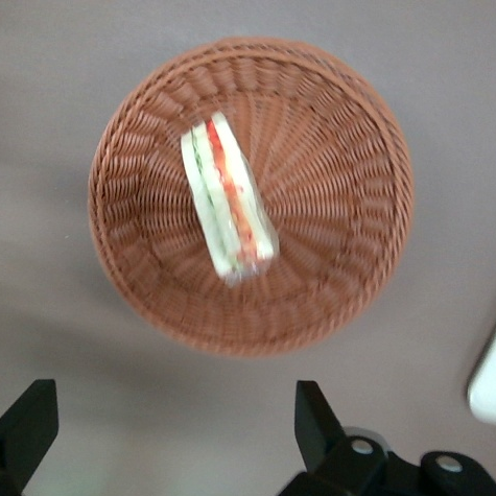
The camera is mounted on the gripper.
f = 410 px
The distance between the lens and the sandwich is 13 inches.
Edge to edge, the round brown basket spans 11 inches.
